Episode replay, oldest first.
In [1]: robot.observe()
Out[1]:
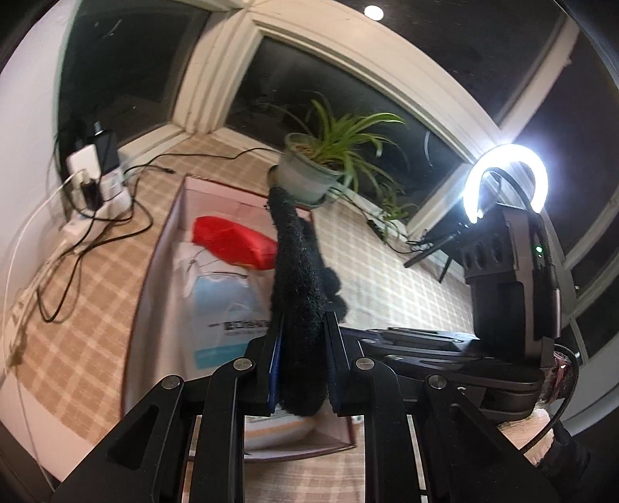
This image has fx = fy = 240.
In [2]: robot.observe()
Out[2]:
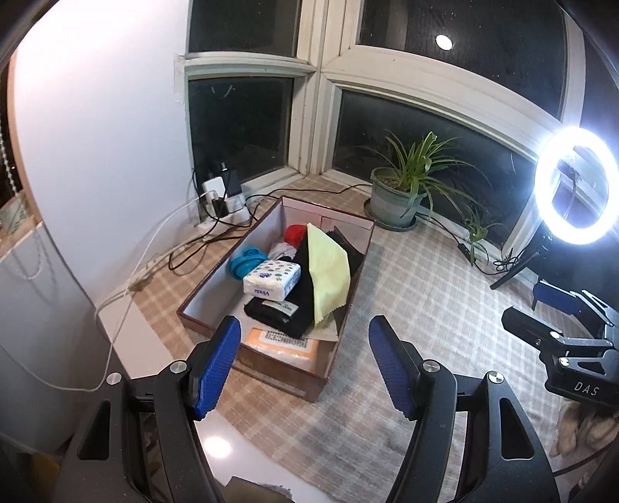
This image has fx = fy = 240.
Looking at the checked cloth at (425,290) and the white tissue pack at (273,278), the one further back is the checked cloth.
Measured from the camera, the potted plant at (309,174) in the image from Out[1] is 46.4 cm away.
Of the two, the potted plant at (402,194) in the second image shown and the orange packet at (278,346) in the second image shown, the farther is the potted plant.
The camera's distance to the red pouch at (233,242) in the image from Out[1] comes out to 27.2 cm.
